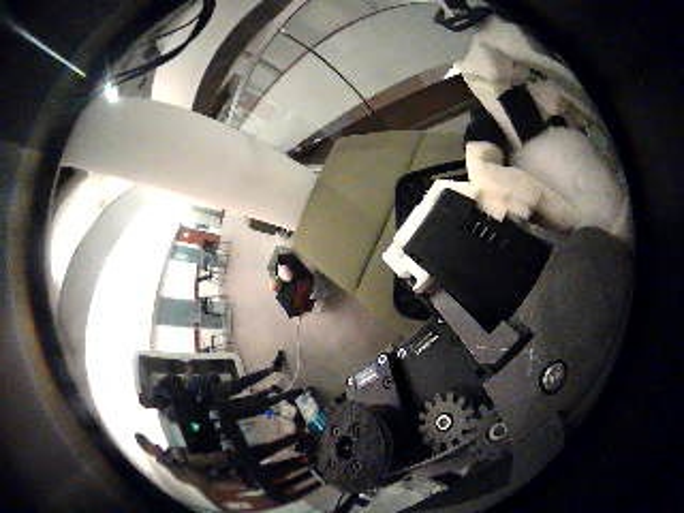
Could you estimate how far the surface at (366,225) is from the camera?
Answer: 64 cm
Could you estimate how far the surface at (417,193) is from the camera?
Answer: 46 cm
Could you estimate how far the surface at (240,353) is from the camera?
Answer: 279 cm
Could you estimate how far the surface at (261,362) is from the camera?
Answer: 204 cm
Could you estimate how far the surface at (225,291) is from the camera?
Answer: 435 cm
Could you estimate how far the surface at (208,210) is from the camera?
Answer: 724 cm
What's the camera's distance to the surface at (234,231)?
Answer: 490 cm
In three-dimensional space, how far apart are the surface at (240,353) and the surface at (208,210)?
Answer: 821 cm
